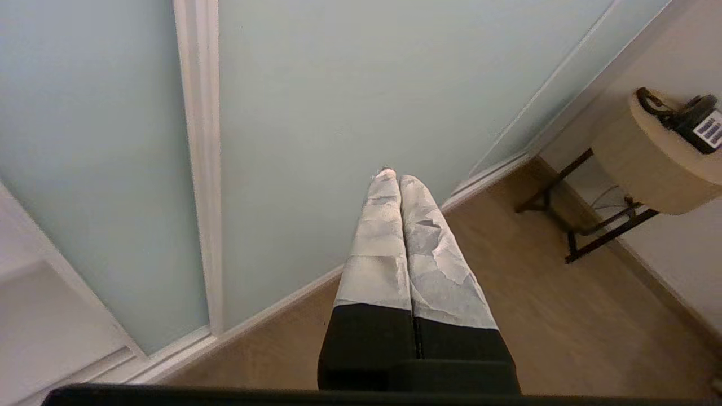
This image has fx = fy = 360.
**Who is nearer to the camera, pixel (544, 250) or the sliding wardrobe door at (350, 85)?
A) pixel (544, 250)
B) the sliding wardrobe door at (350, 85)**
B)

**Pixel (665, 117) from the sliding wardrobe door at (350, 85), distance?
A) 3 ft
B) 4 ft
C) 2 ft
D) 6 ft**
B)

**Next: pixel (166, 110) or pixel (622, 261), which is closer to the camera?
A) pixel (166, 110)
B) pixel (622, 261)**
A)

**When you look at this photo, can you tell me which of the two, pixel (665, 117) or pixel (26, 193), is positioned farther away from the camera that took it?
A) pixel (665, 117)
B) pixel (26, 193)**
A)

